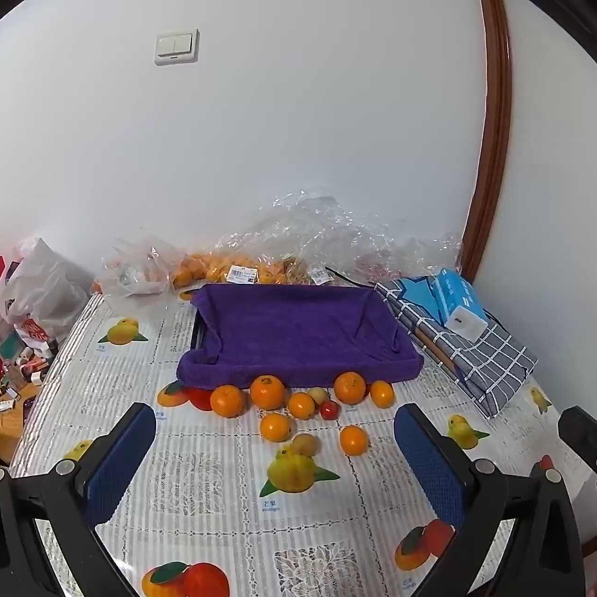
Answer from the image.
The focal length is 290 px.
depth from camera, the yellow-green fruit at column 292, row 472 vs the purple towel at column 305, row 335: closer
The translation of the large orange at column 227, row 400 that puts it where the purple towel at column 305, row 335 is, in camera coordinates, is 4.1 inches right, 2.8 inches up and 5.4 inches forward.
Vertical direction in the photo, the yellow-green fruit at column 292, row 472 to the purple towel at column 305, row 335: up.
